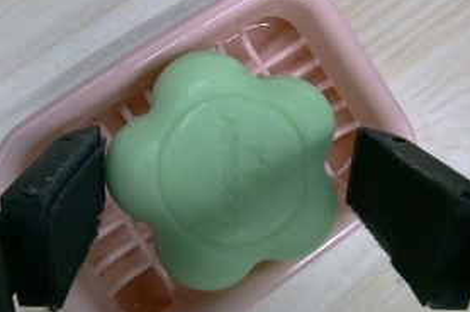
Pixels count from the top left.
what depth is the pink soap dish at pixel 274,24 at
approx. 135 mm
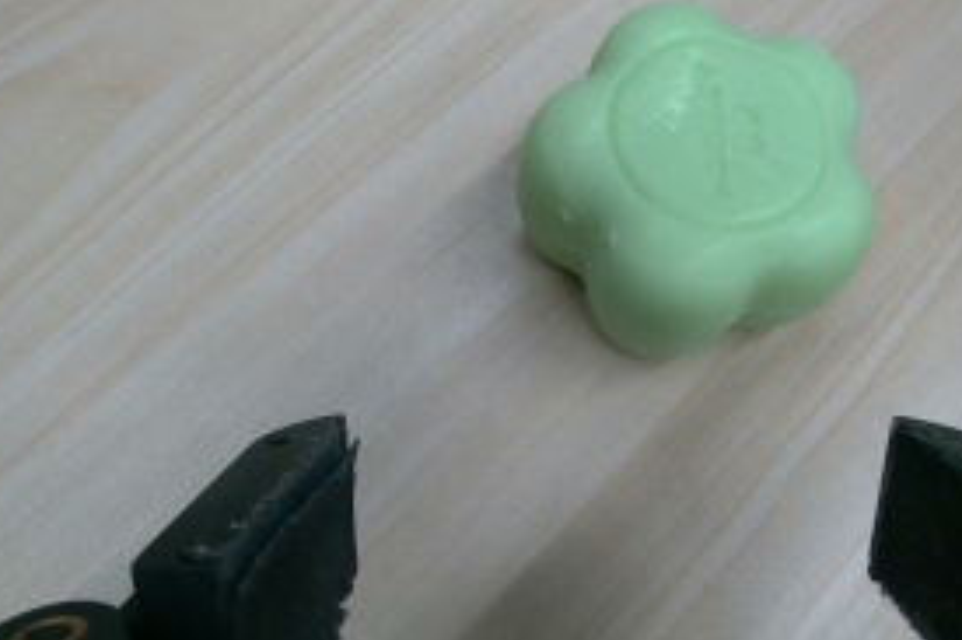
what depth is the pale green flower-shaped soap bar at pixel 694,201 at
approx. 127 mm
